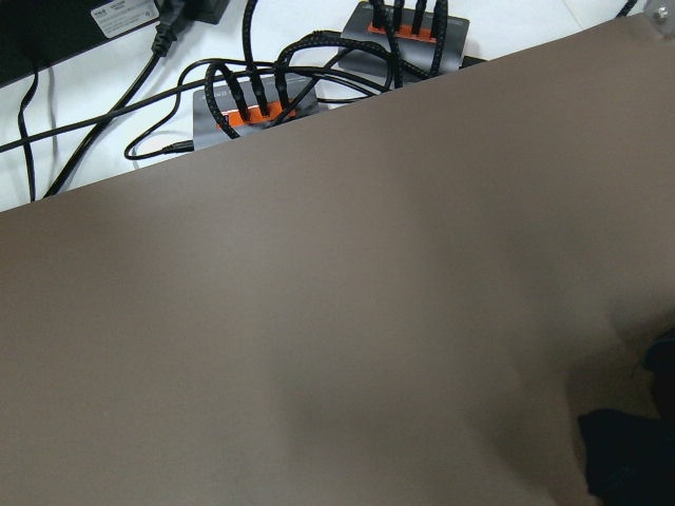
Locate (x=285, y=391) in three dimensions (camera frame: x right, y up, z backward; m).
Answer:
(-0.027, -0.069, -0.248)

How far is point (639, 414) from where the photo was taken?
0.231 meters

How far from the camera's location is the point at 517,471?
0.740ft

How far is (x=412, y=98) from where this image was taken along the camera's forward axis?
30.7 centimetres

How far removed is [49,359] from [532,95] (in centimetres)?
31.7

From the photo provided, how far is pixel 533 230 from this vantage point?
10.61 inches

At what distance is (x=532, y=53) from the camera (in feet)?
1.020

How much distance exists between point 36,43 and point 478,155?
377 mm

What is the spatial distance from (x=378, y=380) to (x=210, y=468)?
0.302 ft

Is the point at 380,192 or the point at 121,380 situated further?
the point at 380,192

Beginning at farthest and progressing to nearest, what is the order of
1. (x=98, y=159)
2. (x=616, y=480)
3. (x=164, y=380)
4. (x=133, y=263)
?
(x=98, y=159)
(x=133, y=263)
(x=164, y=380)
(x=616, y=480)

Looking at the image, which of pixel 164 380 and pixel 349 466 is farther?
pixel 164 380

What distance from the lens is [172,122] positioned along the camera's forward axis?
1.313ft

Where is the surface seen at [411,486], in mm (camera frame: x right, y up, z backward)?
(34, -107, -227)

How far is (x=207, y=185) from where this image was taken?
29.7cm

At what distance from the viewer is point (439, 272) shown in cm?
26.5

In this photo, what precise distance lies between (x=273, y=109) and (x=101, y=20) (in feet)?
0.618

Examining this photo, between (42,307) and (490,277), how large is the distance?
0.248m

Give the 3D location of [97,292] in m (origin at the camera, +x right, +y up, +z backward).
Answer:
(-0.135, -0.021, -0.276)

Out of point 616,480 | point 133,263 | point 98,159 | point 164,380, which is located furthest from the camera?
point 98,159

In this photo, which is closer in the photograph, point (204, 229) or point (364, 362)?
point (364, 362)

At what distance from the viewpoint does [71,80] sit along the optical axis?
0.425 m
